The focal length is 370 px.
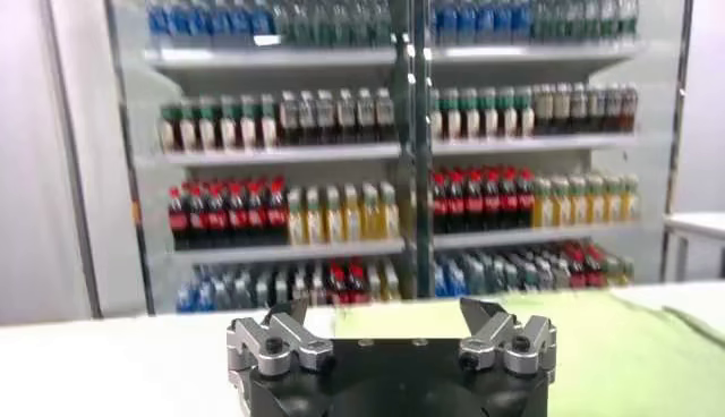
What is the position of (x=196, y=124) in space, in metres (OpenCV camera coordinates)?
(-0.613, -0.333, 1.372)

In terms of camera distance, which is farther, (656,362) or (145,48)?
(145,48)

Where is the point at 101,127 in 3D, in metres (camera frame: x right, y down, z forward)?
(-1.324, -0.441, 1.876)

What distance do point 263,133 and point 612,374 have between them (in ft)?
4.133

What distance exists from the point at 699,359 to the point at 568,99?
4.010ft

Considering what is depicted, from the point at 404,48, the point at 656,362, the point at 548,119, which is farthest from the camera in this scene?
the point at 548,119

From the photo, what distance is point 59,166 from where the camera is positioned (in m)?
1.894

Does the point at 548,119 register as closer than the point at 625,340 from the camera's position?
No

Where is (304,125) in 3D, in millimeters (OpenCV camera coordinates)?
(-221, -336, 1408)

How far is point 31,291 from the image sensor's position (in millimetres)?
2018

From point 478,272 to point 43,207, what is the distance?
219.2cm

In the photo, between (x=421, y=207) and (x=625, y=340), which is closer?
(x=625, y=340)

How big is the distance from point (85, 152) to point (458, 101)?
1.848 meters

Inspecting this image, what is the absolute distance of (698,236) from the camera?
1260 mm

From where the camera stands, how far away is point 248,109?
1.378 m

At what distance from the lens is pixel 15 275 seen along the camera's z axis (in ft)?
6.543

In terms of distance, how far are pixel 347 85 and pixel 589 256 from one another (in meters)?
1.281

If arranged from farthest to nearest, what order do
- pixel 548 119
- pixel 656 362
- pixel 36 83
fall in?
pixel 36 83, pixel 548 119, pixel 656 362

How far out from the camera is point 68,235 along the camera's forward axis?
1.971 m

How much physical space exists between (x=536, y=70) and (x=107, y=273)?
2.412 meters

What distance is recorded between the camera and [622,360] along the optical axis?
0.509 metres

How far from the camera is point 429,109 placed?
1.311 meters

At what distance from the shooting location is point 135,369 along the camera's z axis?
1.730 feet
